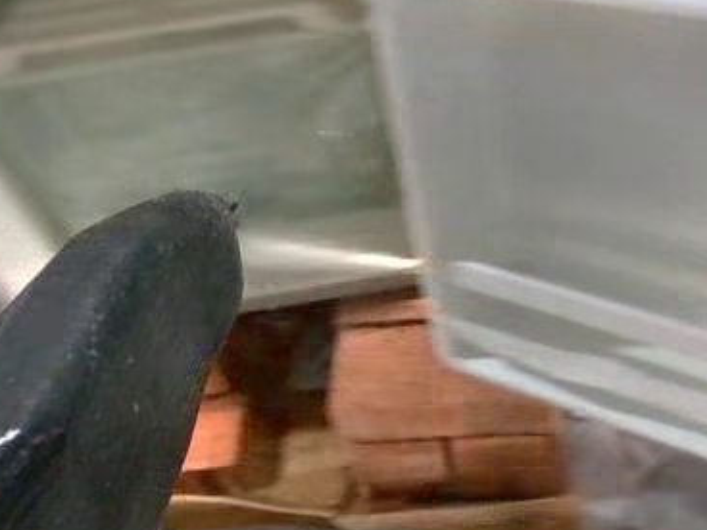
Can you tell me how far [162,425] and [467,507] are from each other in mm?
757

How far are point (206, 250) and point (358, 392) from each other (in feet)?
2.187

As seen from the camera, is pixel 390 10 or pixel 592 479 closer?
pixel 390 10

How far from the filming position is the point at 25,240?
2.586 ft

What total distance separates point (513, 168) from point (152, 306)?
410 millimetres

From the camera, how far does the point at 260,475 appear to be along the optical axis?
90.5cm

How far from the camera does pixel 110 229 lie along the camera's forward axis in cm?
8.3

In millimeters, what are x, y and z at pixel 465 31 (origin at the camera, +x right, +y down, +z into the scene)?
(58, -123, 397)

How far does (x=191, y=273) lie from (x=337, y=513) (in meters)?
0.773

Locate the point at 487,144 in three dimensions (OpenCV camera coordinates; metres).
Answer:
(0.079, -0.072, 0.456)

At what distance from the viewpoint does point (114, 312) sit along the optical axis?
7.1 centimetres

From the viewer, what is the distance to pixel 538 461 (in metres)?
0.772

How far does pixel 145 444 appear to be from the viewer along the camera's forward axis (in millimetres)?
80

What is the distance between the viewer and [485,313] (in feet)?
1.834

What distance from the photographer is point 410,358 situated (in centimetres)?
75.7

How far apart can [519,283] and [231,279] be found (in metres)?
0.437

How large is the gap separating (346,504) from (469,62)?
565mm

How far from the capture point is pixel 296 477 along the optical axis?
0.905 m

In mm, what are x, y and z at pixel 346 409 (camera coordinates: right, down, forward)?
(-5, 133, 747)
